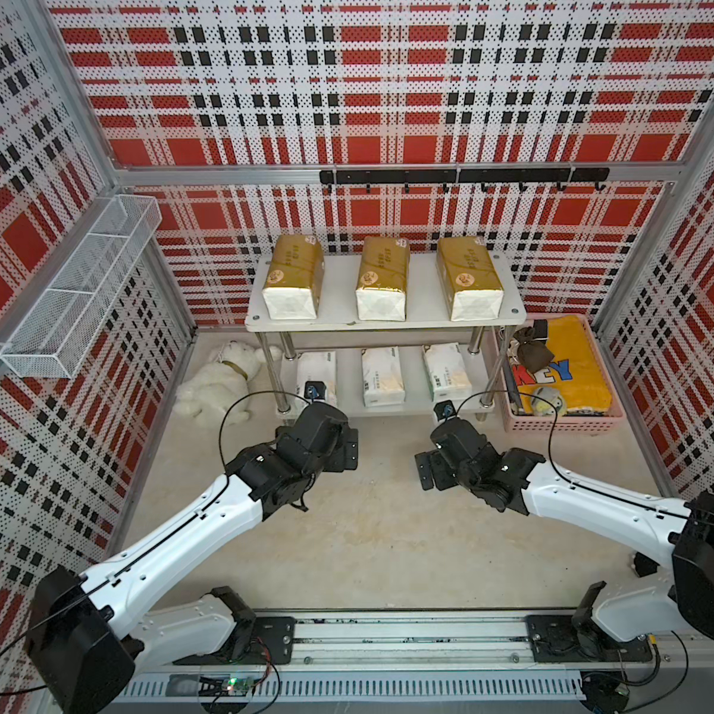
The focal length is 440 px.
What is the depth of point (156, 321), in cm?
113.3
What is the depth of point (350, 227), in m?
1.051
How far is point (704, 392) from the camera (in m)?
0.895
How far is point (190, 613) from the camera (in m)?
0.582
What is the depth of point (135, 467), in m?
1.017
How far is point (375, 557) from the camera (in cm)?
84.4
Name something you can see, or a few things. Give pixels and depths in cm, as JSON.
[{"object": "pink plastic basket", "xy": [554, 378], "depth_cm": 102.3}, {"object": "white wire mesh basket", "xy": [74, 304], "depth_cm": 74.7}, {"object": "yellow printed cloth", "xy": [575, 369], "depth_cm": 103.4}, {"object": "brown plush toy in basket", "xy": [534, 354], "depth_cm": 104.4}]
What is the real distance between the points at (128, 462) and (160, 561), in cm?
65.8
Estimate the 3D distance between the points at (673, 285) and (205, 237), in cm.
109.6
